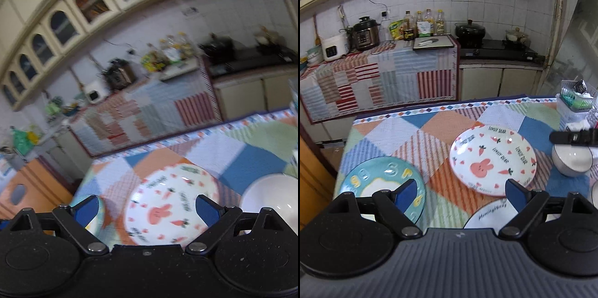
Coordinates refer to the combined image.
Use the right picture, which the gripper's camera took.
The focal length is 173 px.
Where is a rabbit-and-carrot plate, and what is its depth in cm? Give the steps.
Location: (492, 160)
Edges: (450, 149), (535, 171)
Size in pixels = √((535 - 450)² + (171 - 149)²) = 88 px
Physical size ≈ 20.1 cm
Depth = focal length · physical size / size in pixels = 173 · 20.1 / 88 = 39.5 cm
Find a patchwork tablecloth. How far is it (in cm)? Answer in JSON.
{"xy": [432, 128], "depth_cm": 48.3}
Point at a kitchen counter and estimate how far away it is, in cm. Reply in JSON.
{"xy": [377, 75], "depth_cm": 106.0}
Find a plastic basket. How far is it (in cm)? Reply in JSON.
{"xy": [574, 98], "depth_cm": 45.8}
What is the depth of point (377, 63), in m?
0.996
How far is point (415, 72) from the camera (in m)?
1.124
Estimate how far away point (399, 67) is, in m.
1.066
